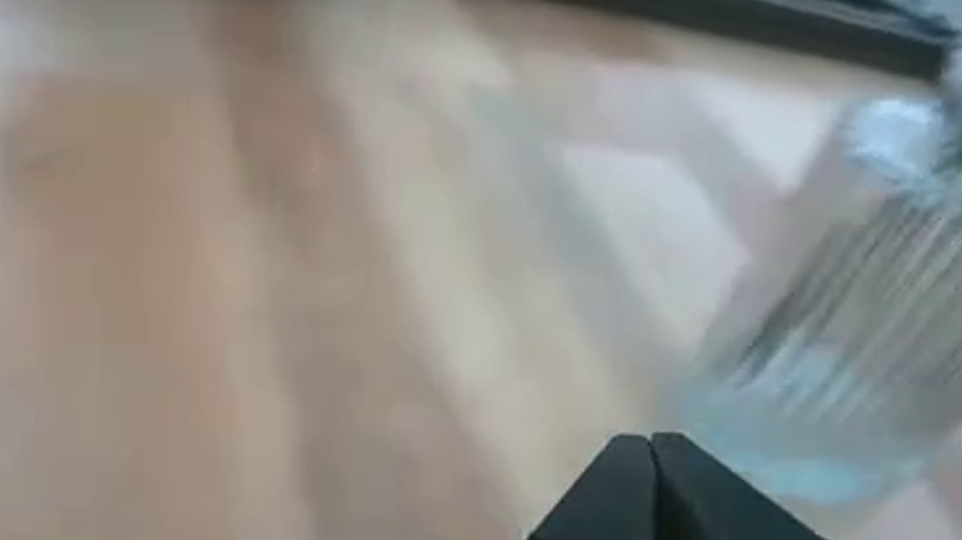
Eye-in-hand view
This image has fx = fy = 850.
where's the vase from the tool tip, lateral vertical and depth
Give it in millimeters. 48 millimetres right, 11 millimetres up and 42 millimetres forward
